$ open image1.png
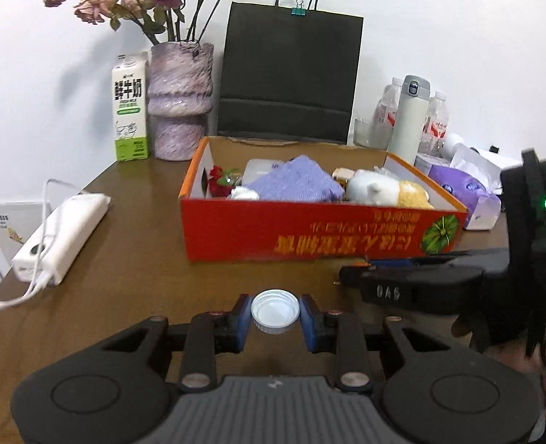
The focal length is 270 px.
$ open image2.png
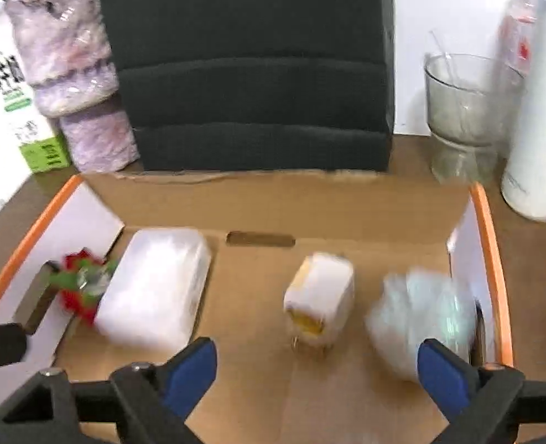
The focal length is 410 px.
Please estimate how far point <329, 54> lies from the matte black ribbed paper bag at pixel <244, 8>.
Best guess: 7.4 cm.
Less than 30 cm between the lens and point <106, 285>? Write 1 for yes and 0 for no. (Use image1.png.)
1
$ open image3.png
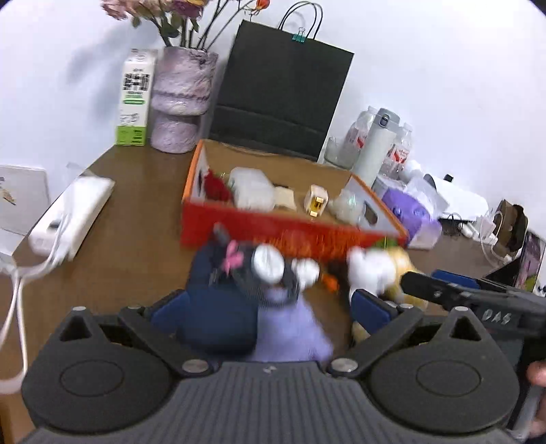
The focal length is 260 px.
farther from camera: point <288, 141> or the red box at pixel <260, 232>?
point <288, 141>
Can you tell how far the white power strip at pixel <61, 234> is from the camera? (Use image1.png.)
It's roughly 22.3 cm from the lens.
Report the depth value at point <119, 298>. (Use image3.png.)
Close to 21.8 cm.
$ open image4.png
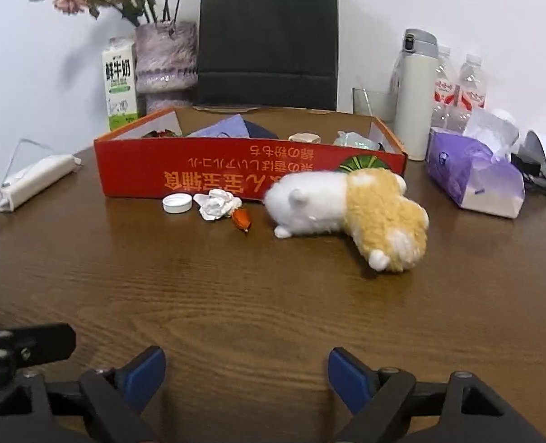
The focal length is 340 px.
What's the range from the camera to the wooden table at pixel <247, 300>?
Maybe 21.1 cm.
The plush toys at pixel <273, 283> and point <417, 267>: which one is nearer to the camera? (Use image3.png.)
It looks like the plush toys at pixel <273, 283> is nearer.
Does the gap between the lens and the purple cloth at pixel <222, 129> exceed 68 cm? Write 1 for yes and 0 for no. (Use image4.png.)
0
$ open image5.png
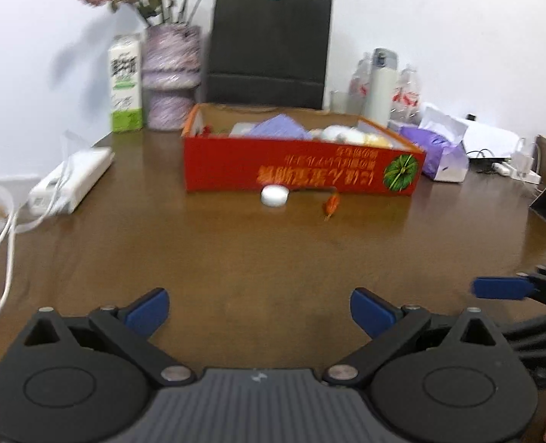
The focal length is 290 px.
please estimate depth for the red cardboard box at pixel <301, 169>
Approximately 33.4 cm.
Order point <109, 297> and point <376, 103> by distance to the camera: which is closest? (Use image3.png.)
Point <109, 297> is the nearer one.
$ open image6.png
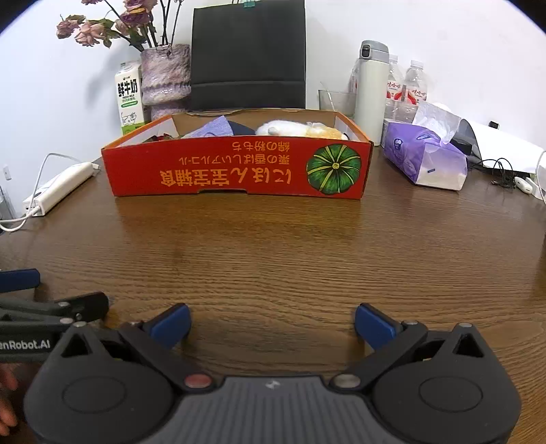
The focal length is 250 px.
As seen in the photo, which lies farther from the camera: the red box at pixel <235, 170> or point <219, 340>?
That would be the red box at pixel <235, 170>.
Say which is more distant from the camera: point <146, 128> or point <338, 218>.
The farther one is point <146, 128>.
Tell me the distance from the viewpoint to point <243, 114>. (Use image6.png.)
42.1 cm or so.
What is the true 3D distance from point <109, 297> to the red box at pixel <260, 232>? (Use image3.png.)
About 18.3 cm.
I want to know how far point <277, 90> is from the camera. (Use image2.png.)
About 32.6 cm from the camera.
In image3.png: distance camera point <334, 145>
60.0 cm, roughly.
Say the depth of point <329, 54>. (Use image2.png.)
Its depth is about 28.9 cm.
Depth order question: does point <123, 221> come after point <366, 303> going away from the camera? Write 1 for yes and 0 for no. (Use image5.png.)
1
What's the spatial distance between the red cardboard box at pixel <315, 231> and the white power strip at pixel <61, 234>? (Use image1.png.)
Around 26.5 cm, point to point.
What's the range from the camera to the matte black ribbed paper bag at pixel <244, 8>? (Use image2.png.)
About 28.6 cm from the camera.
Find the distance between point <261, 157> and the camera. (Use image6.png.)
Depth: 25.0 cm.
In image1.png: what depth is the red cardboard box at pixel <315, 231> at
Roughly 25.0 cm from the viewpoint.
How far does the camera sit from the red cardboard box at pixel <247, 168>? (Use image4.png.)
I'd say 31.8 cm.
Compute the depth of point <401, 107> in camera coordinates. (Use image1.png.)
It's roughly 47.3 cm from the lens.
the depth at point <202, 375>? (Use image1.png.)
Depth: 6.0 cm.
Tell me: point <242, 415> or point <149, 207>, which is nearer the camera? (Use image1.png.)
It looks like point <242, 415> is nearer.
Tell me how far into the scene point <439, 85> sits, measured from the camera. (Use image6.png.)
Close to 45.2 cm.
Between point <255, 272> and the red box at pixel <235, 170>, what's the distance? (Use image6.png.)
About 12.8 cm.
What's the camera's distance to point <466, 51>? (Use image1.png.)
Maybe 48.4 cm.
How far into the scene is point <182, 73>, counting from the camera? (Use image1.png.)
Roughly 41.5 cm.
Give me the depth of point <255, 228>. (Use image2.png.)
Point <255, 228> sits about 32.7 cm away.
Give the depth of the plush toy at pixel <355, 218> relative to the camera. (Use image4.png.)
24.8 cm, roughly.
